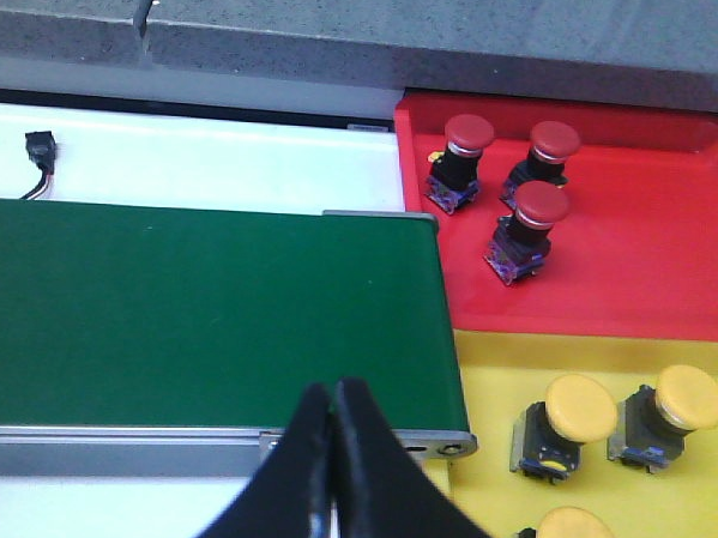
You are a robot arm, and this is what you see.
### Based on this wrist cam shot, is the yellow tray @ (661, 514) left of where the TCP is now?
nope

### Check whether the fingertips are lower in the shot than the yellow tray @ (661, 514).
Nope.

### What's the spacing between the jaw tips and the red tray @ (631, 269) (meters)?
Close to 0.429 meters.

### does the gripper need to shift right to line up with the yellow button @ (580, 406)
yep

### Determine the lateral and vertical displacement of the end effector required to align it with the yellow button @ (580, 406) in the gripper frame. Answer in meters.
It's 0.127 meters right and 0.107 meters down.

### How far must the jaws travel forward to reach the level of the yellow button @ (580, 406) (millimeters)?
169 millimeters more.

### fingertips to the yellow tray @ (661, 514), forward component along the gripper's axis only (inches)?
7.3 inches ahead.

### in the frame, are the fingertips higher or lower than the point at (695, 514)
The fingertips are higher in the frame.

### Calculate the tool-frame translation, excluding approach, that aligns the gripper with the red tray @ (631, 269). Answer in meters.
Shift 0.233 meters right and 0.097 meters down.

